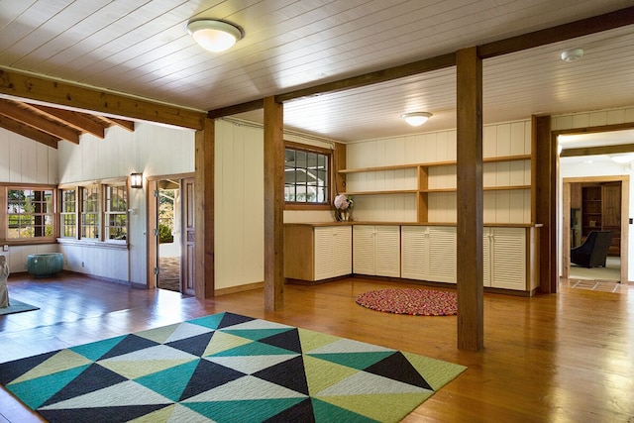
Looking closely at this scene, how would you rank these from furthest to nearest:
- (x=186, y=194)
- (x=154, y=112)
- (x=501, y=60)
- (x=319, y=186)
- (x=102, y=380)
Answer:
(x=319, y=186) > (x=186, y=194) > (x=154, y=112) > (x=501, y=60) > (x=102, y=380)

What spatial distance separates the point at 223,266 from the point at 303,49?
3467 millimetres

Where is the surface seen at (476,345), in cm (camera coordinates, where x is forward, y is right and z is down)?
(345, 131, 109)

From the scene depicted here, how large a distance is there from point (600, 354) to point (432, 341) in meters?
1.31

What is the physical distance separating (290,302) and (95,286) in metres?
3.67

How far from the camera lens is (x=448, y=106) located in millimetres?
5492

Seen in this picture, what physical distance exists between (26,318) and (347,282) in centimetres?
439

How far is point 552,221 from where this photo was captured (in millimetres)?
6082

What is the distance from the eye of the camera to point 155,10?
9.32 feet

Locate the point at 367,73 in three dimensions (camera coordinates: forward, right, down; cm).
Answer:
(418, 50, -136)

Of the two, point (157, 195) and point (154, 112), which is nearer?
point (154, 112)

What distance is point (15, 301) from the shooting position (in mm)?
5684

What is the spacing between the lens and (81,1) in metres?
2.73

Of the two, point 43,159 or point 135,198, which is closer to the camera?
point 135,198

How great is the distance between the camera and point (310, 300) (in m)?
5.56

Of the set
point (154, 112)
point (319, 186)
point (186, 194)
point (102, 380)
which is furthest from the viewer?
point (319, 186)

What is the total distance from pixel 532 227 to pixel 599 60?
249 centimetres

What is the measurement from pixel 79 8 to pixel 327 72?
2.16 metres

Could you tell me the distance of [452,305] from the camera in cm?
508

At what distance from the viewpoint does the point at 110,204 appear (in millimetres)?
7766

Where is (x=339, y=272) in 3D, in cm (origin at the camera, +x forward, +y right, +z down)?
(719, 38, 105)

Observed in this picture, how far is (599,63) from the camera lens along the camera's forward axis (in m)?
3.92

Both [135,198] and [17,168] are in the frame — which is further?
[17,168]
